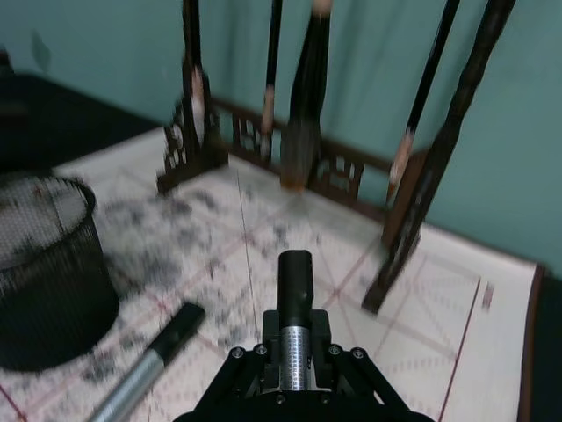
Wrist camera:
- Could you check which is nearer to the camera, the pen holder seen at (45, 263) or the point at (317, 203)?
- The pen holder seen at (45, 263), I think.
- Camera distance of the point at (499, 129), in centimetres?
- 31.5 centimetres.
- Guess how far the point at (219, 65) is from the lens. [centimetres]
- I'd estimate 45.0 centimetres.
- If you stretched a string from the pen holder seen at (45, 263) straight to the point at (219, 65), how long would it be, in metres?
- 0.348 metres
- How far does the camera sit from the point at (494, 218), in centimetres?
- Roughly 35.6 centimetres.
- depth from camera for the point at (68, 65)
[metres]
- I'd say 0.611 metres.
